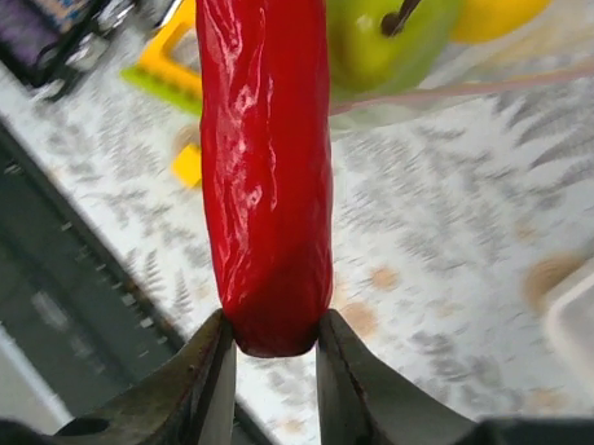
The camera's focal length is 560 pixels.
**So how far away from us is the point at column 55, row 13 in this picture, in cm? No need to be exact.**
44 cm from the camera.

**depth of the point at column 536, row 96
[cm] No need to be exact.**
The camera is 39 cm from the point at column 536, row 96.

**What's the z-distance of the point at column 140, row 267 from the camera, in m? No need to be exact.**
Looks like 0.47 m.

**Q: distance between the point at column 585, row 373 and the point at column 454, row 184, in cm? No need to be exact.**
Estimated: 15 cm.

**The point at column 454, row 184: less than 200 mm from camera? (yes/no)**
No

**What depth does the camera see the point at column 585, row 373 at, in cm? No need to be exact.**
Looks like 31 cm.

